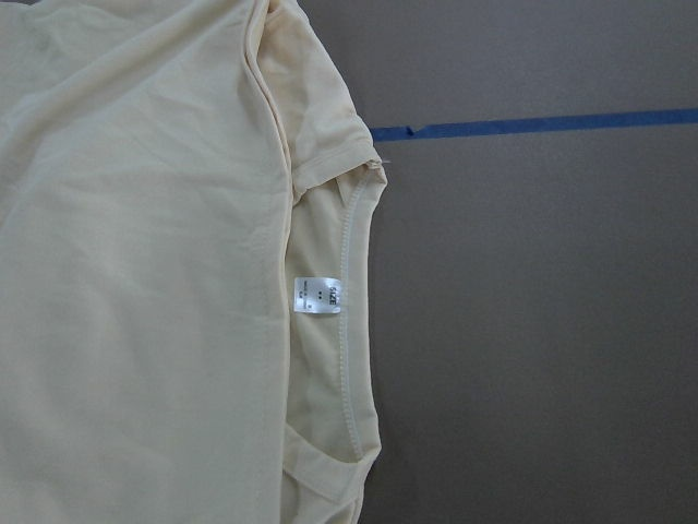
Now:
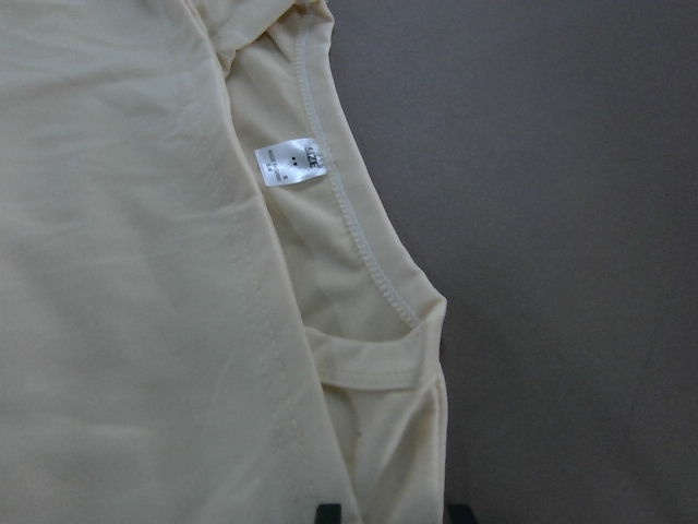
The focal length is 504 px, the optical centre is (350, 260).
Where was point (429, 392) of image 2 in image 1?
[346, 507]
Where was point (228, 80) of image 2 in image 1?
[295, 208]
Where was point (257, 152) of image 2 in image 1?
[296, 280]
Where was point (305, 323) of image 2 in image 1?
[288, 423]
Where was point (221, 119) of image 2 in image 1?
[279, 248]
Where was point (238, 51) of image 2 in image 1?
[308, 190]
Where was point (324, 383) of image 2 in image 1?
[285, 472]
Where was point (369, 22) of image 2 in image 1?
[414, 190]
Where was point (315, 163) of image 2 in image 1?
[334, 301]
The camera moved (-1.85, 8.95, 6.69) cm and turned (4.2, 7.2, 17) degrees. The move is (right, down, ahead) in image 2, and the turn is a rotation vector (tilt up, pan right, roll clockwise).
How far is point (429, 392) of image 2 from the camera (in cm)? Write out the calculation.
Same point in image 1: (346, 507)
Lens distortion: small
With the camera's turn undone = (346, 507) rotated by (-4.2, -7.2, -17) degrees = (363, 553)
Disparity in y = 553 - 392 = 161 px
Pixels from centre = 553 - 260 = 293 px
Depth = (focal length * move down - pixels from centre * move ahead) / disparity = (504 * 8.95 - 293 * 6.69) / 161 = (4510.8 - 1960.17) / 161 = 2550.63 / 161 = 15.8 cm
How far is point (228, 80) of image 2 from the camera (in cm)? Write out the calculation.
Same point in image 1: (295, 208)
Lens distortion: small
With the camera's turn undone = (295, 208) rotated by (-4.2, -7.2, -17) degrees = (223, 272)
Disparity in y = 272 - 80 = 192 px
Pixels from centre = 272 - 260 = 12 px
Depth = (focal length * move down - pixels from centre * move ahead) / disparity = (504 * 8.95 - 12 * 6.69) / 192 = (4510.8 - 80.28) / 192 = 4430.52 / 192 = 23.1 cm
